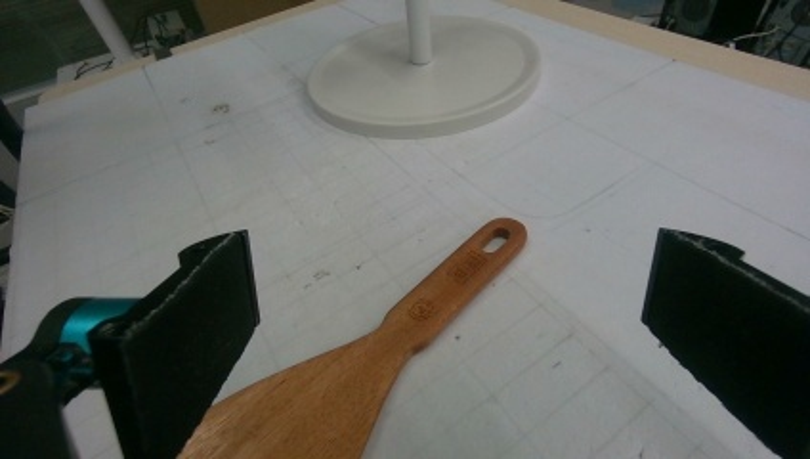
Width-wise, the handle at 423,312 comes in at 25 mm.
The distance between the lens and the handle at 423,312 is 196 mm.
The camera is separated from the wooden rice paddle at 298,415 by 171 mm.
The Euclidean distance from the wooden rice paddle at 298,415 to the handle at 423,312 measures 69 mm.
